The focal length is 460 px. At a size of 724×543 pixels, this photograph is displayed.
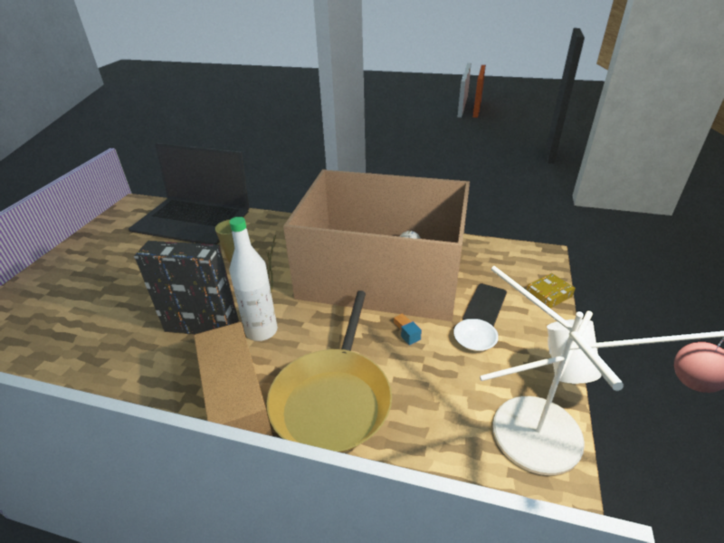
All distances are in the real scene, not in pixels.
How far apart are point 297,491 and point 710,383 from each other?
0.635m

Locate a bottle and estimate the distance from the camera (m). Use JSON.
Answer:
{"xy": [251, 286], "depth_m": 0.974}

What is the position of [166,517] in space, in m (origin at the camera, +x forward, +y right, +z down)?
(1.014, -0.430, 0.539)

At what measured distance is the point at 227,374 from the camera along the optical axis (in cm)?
86.9

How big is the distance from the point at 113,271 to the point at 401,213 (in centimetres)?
82.5

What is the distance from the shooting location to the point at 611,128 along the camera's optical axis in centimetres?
246.6

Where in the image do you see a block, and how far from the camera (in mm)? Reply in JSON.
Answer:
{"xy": [411, 333], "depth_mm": 1032}

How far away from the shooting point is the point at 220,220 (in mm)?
1480

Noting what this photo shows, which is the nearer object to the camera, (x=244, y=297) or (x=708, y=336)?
(x=708, y=336)

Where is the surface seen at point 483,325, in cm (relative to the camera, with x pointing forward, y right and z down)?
(106.9, 28.1, 12.4)

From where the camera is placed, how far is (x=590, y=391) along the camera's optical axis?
170.7 cm

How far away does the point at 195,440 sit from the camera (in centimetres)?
75.2

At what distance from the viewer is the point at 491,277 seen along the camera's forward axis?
1.236m

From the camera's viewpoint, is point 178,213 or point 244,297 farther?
point 178,213

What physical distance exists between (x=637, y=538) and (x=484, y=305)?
0.606 m

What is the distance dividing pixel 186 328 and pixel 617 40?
2.452 m

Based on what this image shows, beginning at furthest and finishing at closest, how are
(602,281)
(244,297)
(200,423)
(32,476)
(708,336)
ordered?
(602,281)
(32,476)
(244,297)
(200,423)
(708,336)

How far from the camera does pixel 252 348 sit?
1052 millimetres

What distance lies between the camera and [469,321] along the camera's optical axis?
107.5cm

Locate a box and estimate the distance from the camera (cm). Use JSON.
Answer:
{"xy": [231, 380], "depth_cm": 85.6}
